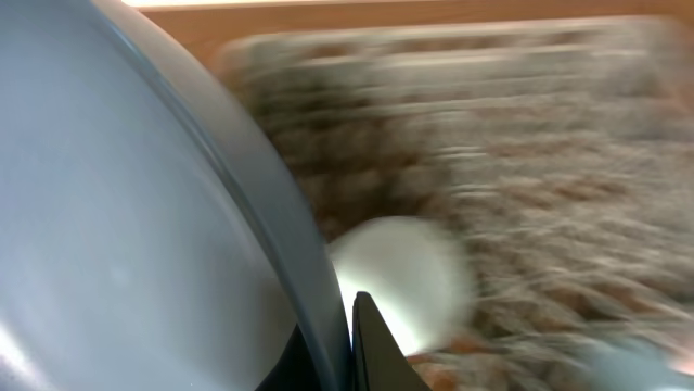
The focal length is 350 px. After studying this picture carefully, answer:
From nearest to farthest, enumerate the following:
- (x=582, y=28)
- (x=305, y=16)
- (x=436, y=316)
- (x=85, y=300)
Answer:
1. (x=85, y=300)
2. (x=436, y=316)
3. (x=582, y=28)
4. (x=305, y=16)

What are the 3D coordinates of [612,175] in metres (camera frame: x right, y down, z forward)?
(0.310, -0.021, 0.403)

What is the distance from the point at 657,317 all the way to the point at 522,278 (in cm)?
13.7

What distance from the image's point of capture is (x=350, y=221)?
38.2 cm

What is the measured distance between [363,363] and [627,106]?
490 millimetres

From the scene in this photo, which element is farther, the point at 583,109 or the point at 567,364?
the point at 583,109

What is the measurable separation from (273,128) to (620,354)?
0.425 meters

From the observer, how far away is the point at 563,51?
16.41 inches

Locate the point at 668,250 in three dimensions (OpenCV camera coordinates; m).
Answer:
(0.351, 0.061, 0.377)

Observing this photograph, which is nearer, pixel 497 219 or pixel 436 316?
pixel 436 316

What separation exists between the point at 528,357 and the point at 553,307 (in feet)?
0.190

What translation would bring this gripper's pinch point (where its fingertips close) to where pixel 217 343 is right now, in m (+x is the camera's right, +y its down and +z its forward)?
(-0.048, 0.022, 0.039)

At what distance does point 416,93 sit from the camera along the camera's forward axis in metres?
0.425

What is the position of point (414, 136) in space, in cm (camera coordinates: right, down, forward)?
(8.4, -6.8, 41.8)

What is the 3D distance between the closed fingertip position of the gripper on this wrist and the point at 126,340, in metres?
0.106

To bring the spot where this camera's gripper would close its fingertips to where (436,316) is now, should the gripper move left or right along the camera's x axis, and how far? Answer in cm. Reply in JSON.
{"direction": "right", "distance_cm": 7.9}

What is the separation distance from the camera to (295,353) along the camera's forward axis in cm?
6.7

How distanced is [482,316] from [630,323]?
0.150 metres

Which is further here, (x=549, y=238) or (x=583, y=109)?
(x=583, y=109)

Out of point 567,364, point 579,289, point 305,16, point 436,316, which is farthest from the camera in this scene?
point 305,16

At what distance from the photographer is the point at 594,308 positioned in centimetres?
35.5

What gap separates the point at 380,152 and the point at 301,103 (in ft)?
0.357

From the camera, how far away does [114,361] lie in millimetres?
148

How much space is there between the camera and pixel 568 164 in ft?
1.337

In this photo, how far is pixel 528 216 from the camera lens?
1.273 ft

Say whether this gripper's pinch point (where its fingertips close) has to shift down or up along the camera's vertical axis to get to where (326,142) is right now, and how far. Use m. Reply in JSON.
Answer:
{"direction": "up", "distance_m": 0.094}

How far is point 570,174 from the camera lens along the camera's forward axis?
40.3cm
